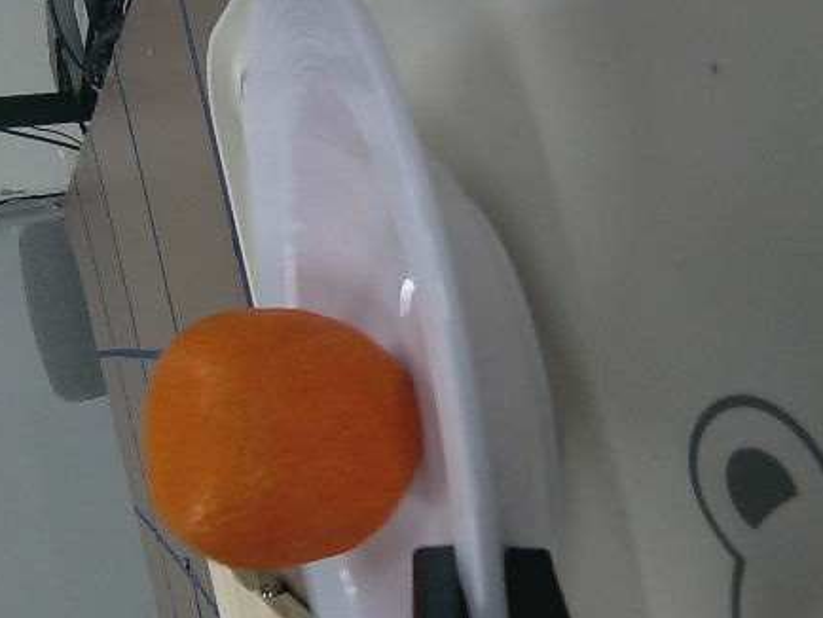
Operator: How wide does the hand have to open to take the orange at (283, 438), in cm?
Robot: 6.1cm
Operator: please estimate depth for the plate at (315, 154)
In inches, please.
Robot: 9.5in
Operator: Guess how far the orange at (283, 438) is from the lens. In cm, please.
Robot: 17.4cm
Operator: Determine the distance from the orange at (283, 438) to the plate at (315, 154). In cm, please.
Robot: 9.4cm
